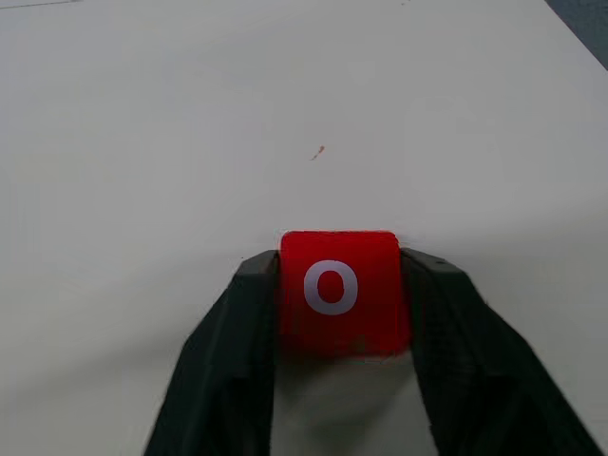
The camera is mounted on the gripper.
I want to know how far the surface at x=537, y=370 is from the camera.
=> ~2.4in
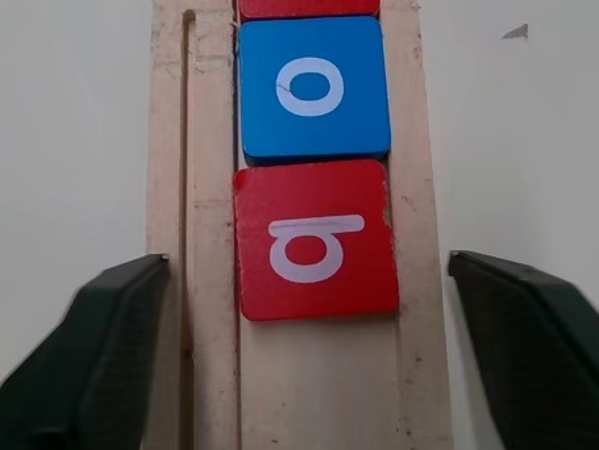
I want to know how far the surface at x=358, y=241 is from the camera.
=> ~3.8in
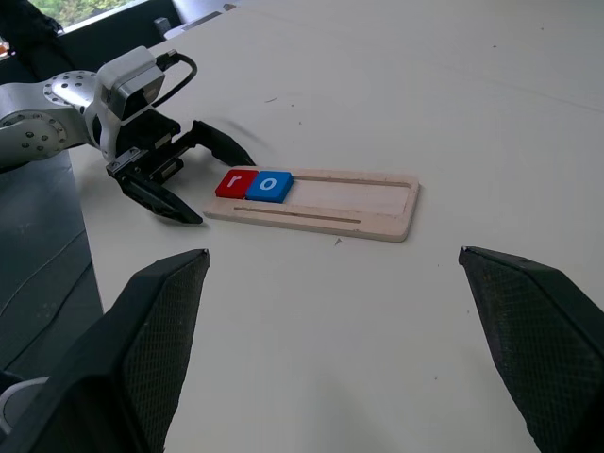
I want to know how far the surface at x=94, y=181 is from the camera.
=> ~16.2in
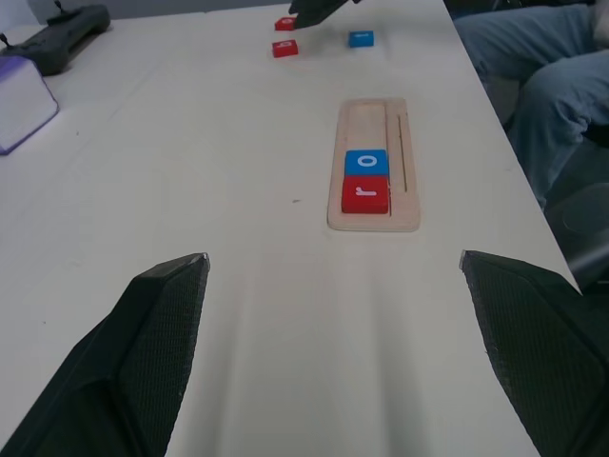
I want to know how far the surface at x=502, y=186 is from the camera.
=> ~9.5in
